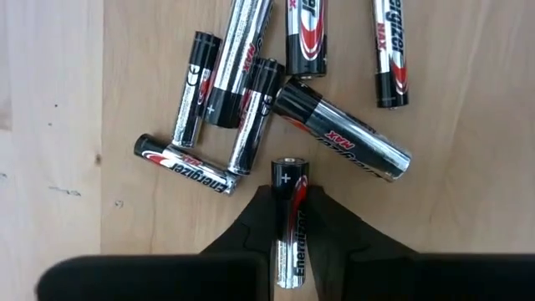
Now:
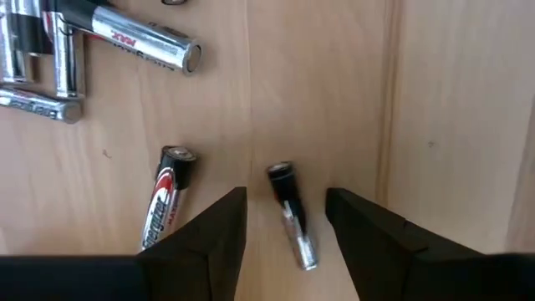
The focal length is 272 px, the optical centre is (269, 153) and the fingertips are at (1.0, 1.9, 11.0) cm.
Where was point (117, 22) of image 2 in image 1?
[338, 124]
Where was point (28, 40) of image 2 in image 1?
[220, 114]
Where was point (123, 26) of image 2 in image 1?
[344, 129]
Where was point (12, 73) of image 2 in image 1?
[182, 137]
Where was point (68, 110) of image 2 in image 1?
[235, 186]
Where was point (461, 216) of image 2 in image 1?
out of view
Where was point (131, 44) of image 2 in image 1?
[346, 146]
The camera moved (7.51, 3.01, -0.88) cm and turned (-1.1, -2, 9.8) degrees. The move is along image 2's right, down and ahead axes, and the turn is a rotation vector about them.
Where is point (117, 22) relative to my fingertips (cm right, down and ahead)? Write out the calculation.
In image 1: (338, 124)
Lens distortion: small
With the camera's turn undone = (338, 124) rotated by (1.1, 2, -9.8) degrees = (342, 106)
Shift in x = 342 − 117 = 225 px
Pixels from centre = 342 − 269 = 73 px
Depth = (focal length × move right − pixels from centre × move ahead) / shift = (272 × 7.51 − 73 × (-0.88)) / 225 = (2042.72 − (-64.24)) / 225 = 2106.96 / 225 = 9.4 cm
Right of the camera = (x − centre x) × depth / focal length = (117 − 269) × 9.4 / 272 = -5.3 cm
Down from the camera = (y − centre y) × depth / focal length = (22 − 153) × 9.4 / 272 = -4.5 cm
Offset = (right, down, depth) − fingertips = (-5.3, -4.5, 9.4) − (1.0, 1.9, 11.0) = (-6.3, -6.4, -1.6) cm
Would closing now pinch that exact spot? no
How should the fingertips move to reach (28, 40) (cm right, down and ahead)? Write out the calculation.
In image 1: (220, 114)
Lens distortion: small
With the camera's turn undone = (220, 114) rotated by (1.1, 2, -9.8) degrees = (223, 117)
Shift in x = 223 − 28 = 195 px
Pixels from centre = 223 − 269 = -46 px
Depth = (focal length × move right − pixels from centre × move ahead) / shift = (272 × 7.51 − (-46) × (-0.88)) / 195 = (2042.72 − 40.48) / 195 = 2002.24 / 195 = 10.3 cm
Right of the camera ≈ -9.3 cm
Down from the camera ≈ -4.3 cm
Offset = (right, down, depth) − fingertips = (-9.3, -4.3, 10.3) − (1.0, 1.9, 11.0) = (-10.3, -6.2, -0.7) cm
Would closing now pinch that exact spot? no
